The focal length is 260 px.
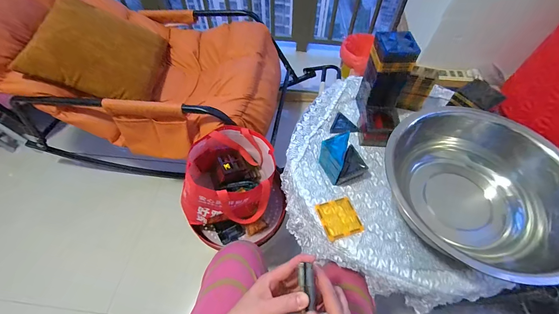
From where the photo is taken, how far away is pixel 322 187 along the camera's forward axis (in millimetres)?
575

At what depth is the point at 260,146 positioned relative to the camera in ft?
2.833

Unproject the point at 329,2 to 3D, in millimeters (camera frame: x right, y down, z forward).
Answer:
(290, -896, 1497)

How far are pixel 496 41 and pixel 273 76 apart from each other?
862mm

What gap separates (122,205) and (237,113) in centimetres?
91.3

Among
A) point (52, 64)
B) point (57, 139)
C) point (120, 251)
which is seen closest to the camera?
point (52, 64)

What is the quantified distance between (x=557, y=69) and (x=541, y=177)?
1.217ft

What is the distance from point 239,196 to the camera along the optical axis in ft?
2.180

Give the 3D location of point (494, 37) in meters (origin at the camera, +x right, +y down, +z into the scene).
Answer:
(0.801, -0.447, 0.960)

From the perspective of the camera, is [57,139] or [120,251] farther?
[57,139]

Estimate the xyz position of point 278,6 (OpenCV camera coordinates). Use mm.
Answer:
(-7, -926, 1591)

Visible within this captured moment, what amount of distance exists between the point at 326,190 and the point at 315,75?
970 millimetres

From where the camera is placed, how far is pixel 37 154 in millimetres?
1593

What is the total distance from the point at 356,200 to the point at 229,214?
1.186ft

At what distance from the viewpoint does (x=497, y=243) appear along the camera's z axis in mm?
501

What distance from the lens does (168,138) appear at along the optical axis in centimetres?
92.7

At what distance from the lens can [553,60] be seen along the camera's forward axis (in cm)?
65.0

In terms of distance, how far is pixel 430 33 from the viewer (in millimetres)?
834

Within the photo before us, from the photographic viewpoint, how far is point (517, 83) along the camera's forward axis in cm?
76.7

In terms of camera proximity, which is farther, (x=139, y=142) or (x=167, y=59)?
(x=167, y=59)

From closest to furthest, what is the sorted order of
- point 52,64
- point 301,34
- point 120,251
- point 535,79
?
point 535,79
point 52,64
point 120,251
point 301,34

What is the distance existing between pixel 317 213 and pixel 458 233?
1.171ft

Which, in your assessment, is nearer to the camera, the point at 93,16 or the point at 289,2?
the point at 93,16
